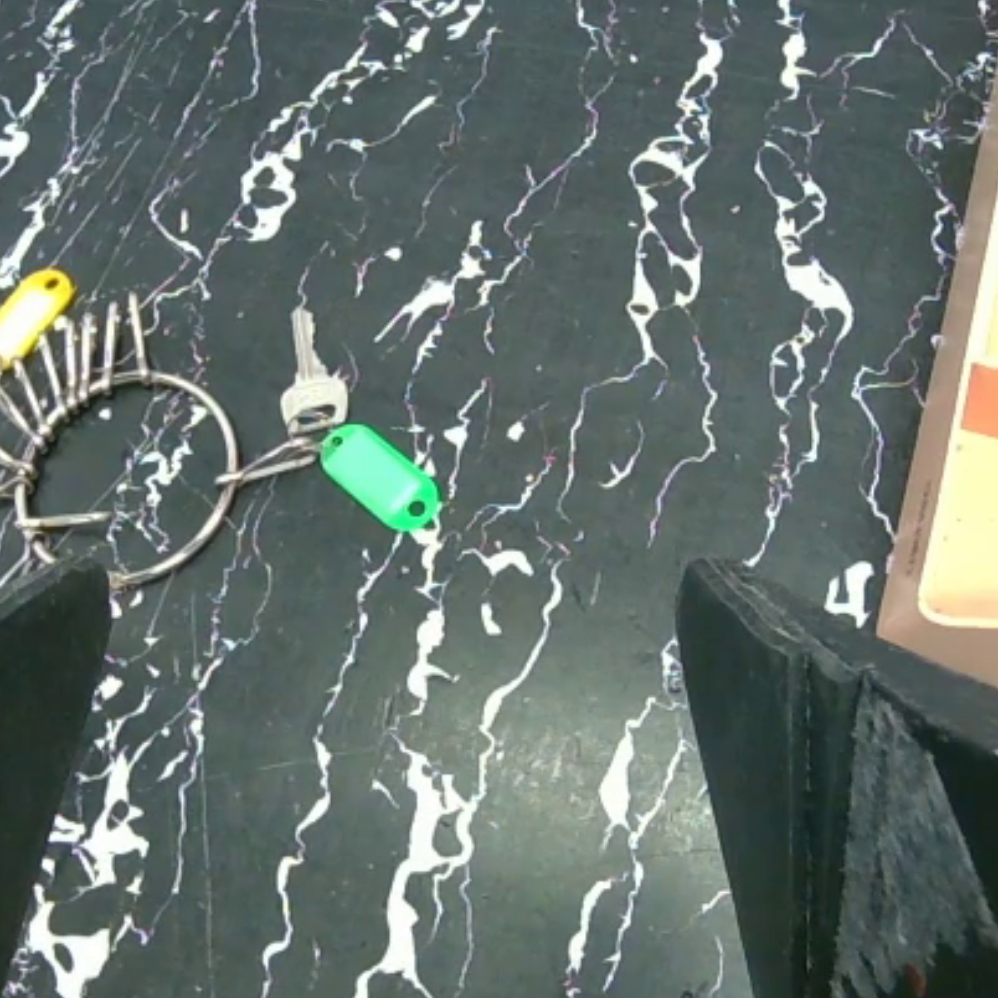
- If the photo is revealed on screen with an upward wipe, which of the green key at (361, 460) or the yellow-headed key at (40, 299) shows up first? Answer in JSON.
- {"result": "the green key"}
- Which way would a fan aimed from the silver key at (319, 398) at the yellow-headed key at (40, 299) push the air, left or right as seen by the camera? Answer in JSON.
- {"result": "left"}
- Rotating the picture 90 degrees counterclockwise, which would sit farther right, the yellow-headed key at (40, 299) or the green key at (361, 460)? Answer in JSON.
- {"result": "the green key"}
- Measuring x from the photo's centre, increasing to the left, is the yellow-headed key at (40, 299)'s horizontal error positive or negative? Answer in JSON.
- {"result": "positive"}
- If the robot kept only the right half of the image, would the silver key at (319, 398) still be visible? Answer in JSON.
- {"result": "no"}
